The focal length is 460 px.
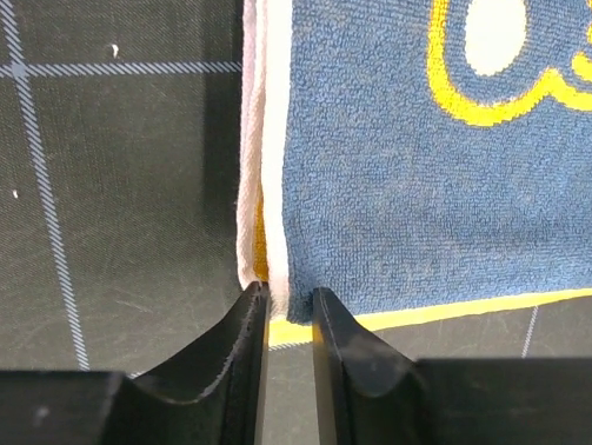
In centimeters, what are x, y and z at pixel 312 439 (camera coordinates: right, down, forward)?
(0.8, 10.3, 21.5)

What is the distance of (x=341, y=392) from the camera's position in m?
0.063

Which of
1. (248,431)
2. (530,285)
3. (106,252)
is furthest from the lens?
(530,285)

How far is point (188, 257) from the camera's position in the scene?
0.529 feet

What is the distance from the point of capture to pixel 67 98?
0.433 feet

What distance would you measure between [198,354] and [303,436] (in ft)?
0.481

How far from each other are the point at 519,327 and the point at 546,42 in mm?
144

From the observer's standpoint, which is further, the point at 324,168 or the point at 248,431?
the point at 324,168

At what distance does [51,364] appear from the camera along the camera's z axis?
158 millimetres

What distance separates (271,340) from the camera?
0.184 meters

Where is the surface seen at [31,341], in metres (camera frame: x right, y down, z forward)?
(-0.089, 0.040, 0.153)

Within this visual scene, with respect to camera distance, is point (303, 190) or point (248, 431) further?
point (303, 190)

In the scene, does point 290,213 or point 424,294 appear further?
point 424,294

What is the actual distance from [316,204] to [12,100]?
0.090 metres

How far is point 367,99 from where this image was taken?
14.3 centimetres

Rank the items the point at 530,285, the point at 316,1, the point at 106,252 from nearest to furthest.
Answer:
the point at 316,1 → the point at 106,252 → the point at 530,285

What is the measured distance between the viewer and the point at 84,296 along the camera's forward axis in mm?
153

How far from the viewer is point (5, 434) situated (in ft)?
0.101

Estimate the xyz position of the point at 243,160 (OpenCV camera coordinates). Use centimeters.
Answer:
(-1.6, -1.9, 14.1)

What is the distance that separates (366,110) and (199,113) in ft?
0.170

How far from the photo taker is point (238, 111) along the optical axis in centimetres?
14.9

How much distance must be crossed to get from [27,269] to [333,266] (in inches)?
3.82

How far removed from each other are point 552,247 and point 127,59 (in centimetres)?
17.3
